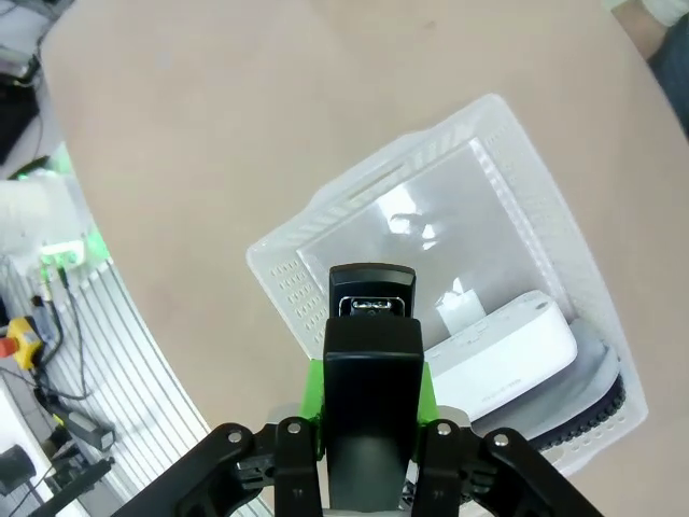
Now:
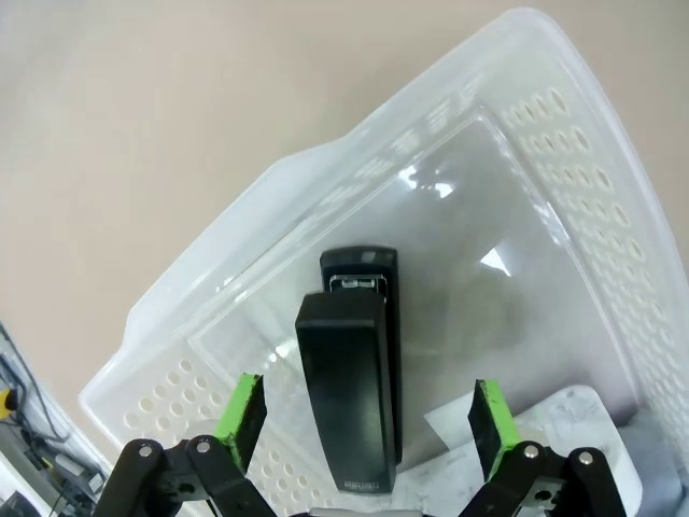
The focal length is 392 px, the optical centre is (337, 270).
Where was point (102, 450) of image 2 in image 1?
[168, 364]
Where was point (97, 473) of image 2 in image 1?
[110, 431]
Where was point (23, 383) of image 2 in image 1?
[59, 336]
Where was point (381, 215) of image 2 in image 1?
[423, 184]
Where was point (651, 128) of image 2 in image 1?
[562, 150]
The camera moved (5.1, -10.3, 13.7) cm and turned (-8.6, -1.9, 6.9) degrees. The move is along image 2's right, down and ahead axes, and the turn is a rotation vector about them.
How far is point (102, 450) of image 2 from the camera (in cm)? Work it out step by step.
Match in image 1: (168, 364)
Lens distortion: too large to triangulate
Estimated depth ≈ 29.4 cm
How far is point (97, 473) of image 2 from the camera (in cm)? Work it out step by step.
Match in image 1: (110, 431)
Lens distortion: too large to triangulate
Estimated depth ≈ 54.5 cm
